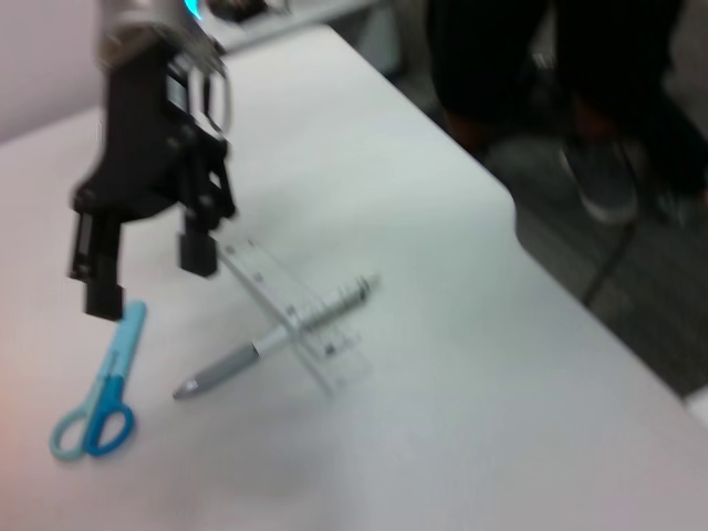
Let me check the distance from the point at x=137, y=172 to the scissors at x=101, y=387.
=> 17.5 centimeters
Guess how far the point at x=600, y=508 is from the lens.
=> 31.5 centimeters
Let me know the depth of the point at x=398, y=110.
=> 60.0 centimeters
